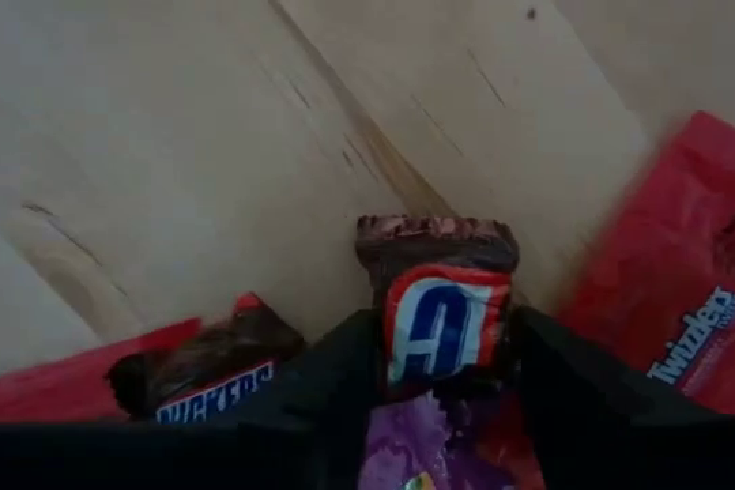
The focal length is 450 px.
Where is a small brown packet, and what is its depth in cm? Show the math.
Position in the image: (440, 306)
Edges: (436, 218), (436, 380)
Apparent span = 380 − 218 = 162 px
True span ≈ 3.5 cm
Distance = focal length × true span ÷ apparent span = 450 × 3.5 ÷ 162 = 9.7 cm
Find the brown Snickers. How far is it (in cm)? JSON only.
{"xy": [202, 374], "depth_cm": 10.6}
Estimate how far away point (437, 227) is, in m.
0.097
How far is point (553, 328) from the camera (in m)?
0.089
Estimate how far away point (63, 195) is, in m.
0.115
